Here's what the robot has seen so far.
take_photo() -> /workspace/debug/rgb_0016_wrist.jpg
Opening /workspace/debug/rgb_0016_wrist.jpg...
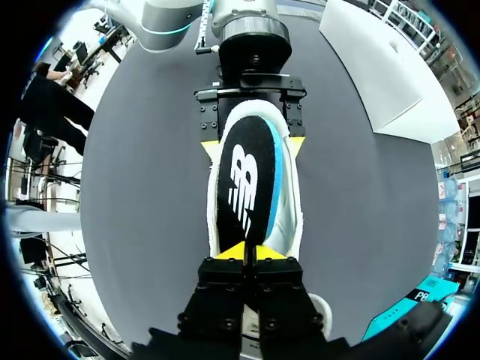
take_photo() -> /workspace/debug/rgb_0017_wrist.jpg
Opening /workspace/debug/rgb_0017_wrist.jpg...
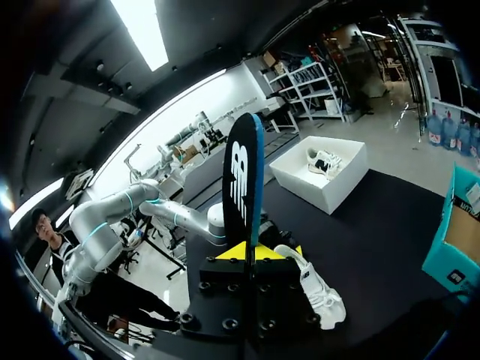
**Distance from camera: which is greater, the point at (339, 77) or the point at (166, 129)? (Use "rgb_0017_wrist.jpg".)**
The point at (166, 129).

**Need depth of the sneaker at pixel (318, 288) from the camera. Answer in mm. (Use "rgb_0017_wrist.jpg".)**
Approximately 276 millimeters.

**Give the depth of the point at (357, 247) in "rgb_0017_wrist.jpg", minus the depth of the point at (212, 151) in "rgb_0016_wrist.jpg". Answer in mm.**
206 millimeters.

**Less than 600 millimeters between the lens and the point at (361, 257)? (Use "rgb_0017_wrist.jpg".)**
Yes.

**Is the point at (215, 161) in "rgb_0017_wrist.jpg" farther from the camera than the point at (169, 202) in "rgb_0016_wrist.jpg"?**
Yes.

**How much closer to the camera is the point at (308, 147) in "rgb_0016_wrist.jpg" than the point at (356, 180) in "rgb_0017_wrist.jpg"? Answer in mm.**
323 millimeters.

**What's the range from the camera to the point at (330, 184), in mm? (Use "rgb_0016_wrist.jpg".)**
Approximately 210 millimeters.

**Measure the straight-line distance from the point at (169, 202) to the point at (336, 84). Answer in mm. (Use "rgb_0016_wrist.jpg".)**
Approximately 367 millimeters.

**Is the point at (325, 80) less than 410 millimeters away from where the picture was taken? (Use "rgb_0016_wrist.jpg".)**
Yes.

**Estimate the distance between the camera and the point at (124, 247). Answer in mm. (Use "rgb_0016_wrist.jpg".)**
Approximately 202 millimeters.

